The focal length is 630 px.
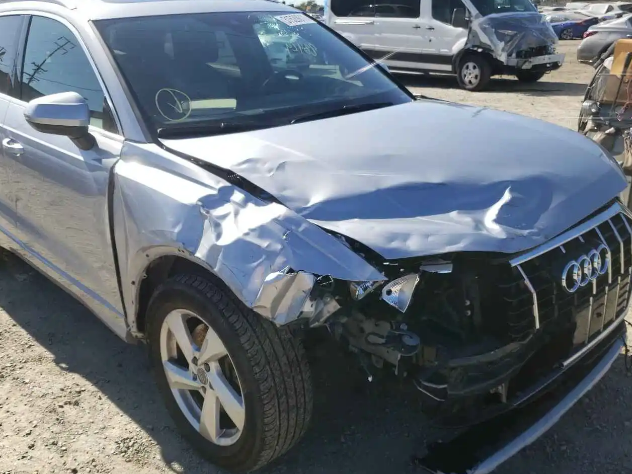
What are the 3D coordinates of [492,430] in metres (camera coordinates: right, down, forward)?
(0.64, 0.70, 2.28)

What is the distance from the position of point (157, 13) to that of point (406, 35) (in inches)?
469

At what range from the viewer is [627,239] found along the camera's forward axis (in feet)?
8.51

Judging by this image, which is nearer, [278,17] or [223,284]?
[223,284]

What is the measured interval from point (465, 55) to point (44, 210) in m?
11.7

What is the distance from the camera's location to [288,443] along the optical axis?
7.89ft

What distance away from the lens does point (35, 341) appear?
12.2ft

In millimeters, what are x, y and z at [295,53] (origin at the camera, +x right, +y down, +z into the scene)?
(-115, -1000, 3476)

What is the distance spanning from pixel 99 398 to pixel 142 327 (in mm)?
644

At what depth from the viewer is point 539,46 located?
13281 millimetres

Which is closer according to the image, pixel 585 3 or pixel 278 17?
pixel 278 17

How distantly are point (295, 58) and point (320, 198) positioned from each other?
5.08 feet

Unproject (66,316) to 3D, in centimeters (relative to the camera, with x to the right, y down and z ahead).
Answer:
(-161, 51, 402)

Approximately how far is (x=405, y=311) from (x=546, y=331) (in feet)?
1.77

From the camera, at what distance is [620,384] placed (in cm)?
315

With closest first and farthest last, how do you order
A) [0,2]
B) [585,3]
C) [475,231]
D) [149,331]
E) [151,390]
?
[475,231], [149,331], [151,390], [0,2], [585,3]

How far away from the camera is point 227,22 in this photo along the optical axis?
336 centimetres

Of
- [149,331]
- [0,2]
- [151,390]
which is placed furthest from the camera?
[0,2]

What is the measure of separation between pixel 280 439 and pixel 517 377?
2.91 ft

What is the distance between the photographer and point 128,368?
342 cm

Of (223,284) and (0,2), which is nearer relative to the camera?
(223,284)

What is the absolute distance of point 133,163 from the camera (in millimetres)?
2584

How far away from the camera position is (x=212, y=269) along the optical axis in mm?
2148
